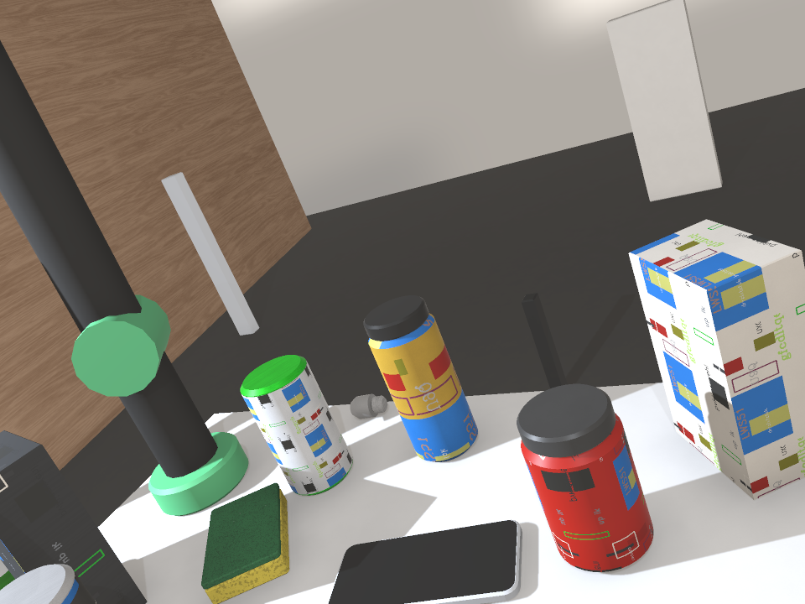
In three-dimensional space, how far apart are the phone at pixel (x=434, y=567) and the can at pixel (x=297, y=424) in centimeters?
18.9
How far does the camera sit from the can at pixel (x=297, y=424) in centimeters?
62.3
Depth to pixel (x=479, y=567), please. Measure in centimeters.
48.5
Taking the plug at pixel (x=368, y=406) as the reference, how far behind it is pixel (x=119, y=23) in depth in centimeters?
328.1
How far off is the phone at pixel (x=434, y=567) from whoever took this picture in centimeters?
50.0
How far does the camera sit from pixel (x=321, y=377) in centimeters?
292.4
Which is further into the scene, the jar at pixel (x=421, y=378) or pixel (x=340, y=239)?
pixel (x=340, y=239)
